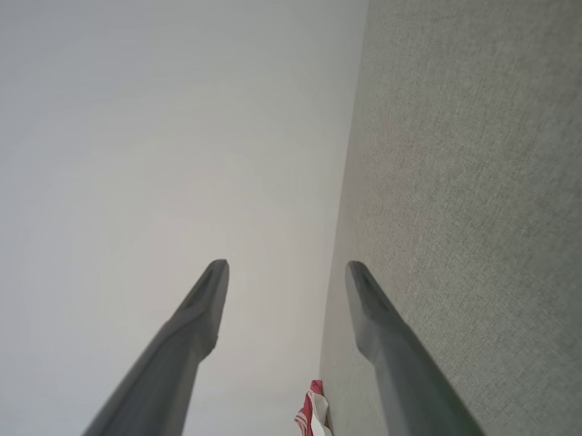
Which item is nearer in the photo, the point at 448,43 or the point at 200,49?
the point at 448,43

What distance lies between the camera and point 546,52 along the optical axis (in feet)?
0.36

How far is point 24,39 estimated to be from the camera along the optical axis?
397 mm

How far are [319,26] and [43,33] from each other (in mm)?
399

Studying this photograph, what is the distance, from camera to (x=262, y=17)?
0.44 m

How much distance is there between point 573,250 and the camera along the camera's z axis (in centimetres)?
10.6

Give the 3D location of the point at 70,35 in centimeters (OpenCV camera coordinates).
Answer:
(-31.6, -26.2, 40.7)

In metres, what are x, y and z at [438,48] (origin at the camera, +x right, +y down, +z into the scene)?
(0.085, -0.098, 0.172)

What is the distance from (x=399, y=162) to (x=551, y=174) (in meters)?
0.12

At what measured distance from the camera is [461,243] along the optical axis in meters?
0.16

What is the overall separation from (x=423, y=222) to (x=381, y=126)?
0.10 metres

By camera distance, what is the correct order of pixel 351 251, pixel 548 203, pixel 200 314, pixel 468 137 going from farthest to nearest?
pixel 351 251, pixel 468 137, pixel 548 203, pixel 200 314

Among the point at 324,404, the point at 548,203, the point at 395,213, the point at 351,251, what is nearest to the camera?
the point at 548,203

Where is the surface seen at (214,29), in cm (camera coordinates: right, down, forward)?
(-11.5, -28.4, 44.2)

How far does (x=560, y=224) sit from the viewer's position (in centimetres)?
11.0

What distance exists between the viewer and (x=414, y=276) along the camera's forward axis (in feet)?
0.69

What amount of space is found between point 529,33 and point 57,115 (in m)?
0.57

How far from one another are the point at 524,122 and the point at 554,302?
0.237 feet

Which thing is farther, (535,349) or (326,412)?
(326,412)

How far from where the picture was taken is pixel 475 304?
15.6cm

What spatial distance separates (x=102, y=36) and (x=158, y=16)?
85mm

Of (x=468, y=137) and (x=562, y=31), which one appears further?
(x=468, y=137)

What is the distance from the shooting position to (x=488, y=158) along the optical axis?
14.0cm
